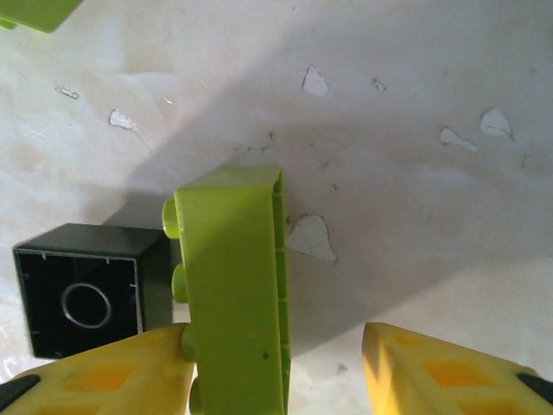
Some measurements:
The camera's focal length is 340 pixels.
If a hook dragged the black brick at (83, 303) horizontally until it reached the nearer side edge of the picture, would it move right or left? left
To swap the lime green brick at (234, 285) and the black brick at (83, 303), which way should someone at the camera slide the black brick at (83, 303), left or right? right
